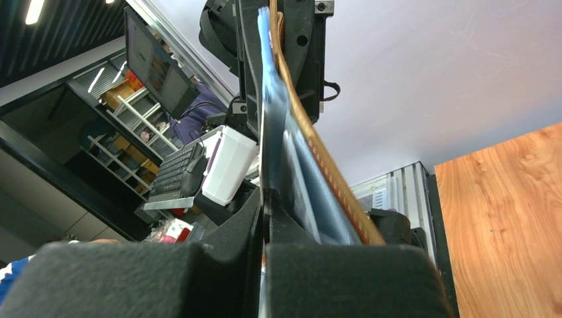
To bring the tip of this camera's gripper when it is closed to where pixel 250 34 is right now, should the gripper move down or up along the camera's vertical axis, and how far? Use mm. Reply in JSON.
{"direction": "up", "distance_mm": 106}

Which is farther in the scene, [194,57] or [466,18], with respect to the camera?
[194,57]

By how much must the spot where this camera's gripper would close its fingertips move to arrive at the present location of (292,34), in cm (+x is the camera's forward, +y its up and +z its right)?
(4.9, 10.5, 1.6)

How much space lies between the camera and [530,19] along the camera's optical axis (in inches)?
19.14

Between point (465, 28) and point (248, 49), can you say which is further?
point (465, 28)

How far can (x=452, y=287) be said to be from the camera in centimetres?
45.9

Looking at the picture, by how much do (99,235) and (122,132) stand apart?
1454 millimetres

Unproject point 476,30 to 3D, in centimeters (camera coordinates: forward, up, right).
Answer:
(51.6, 23.3, 36.3)

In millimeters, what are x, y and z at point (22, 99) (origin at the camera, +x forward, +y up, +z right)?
(3327, 679, -3016)

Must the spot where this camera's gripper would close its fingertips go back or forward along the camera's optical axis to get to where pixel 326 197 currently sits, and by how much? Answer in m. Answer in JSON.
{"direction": "back", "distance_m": 0.048}

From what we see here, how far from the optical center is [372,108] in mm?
668

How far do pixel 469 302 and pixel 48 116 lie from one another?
15.740 ft

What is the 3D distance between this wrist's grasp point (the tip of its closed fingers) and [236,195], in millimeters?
387

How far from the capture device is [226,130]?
1.247 ft

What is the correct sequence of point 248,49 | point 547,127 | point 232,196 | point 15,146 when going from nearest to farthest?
1. point 248,49
2. point 232,196
3. point 547,127
4. point 15,146

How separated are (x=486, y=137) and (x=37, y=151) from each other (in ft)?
14.174

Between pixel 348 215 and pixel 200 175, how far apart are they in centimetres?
54.5

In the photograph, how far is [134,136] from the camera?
163.27 inches

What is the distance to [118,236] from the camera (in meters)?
3.783

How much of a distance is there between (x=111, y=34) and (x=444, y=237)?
5010 mm

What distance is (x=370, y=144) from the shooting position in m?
0.731

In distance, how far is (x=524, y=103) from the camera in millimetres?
564

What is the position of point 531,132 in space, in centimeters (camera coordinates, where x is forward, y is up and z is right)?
(56.4, 5.0, 50.5)

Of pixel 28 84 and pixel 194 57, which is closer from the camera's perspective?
pixel 194 57

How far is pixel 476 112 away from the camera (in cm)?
60.3

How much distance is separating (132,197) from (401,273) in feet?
15.780

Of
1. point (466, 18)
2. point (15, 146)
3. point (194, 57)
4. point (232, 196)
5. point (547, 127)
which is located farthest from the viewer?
point (15, 146)
